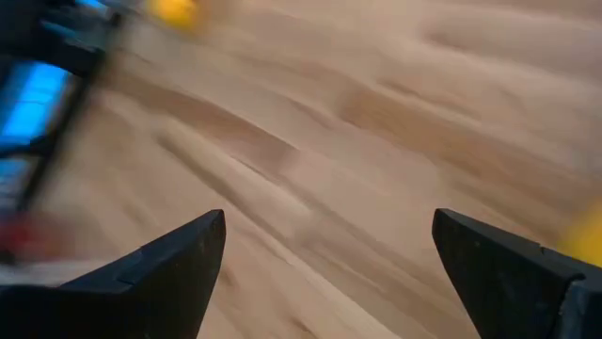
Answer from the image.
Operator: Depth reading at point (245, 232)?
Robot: Looks like 319 millimeters.
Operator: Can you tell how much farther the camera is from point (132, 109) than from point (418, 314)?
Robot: Close to 250 millimeters.
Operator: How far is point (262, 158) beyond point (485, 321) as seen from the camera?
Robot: 248 millimeters farther.
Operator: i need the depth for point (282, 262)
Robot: I'd say 291 millimeters.
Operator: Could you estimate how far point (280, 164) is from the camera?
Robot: 316 millimeters.
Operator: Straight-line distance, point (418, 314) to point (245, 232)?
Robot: About 179 millimeters, straight-line.
